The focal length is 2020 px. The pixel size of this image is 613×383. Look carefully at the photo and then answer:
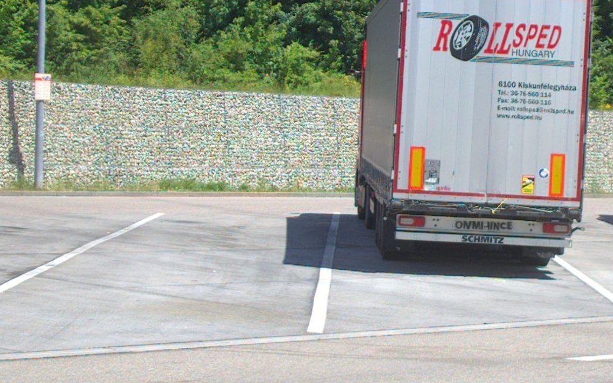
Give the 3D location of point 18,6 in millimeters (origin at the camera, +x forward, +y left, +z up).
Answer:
(51618, 7309, 4660)

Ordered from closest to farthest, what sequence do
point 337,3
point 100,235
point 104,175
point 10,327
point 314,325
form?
1. point 10,327
2. point 314,325
3. point 100,235
4. point 104,175
5. point 337,3

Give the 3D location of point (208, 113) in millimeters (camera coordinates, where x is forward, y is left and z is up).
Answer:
(52552, 2553, 2017)

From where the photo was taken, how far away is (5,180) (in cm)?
4768

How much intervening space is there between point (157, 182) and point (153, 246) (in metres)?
21.4

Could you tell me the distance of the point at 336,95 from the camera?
55.7m

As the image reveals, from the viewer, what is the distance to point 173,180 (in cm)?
4966

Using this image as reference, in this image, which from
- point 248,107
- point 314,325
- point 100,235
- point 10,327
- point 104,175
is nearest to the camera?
point 10,327

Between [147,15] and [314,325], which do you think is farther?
[147,15]

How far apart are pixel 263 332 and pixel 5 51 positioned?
1298 inches

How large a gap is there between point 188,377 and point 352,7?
45.3 metres

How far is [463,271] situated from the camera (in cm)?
2731

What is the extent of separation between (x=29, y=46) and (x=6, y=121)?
394 cm

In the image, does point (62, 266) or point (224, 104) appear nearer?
point (62, 266)

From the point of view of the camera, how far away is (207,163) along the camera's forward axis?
5228 cm

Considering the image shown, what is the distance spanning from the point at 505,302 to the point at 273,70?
35026mm

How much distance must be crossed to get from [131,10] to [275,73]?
591 cm

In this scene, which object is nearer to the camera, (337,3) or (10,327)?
(10,327)

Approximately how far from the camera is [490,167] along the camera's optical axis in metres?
26.8

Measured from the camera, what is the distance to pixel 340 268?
27120mm

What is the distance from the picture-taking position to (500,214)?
30078mm

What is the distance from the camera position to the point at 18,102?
1908 inches

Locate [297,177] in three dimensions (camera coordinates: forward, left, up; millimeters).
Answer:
(54290, 222, 355)
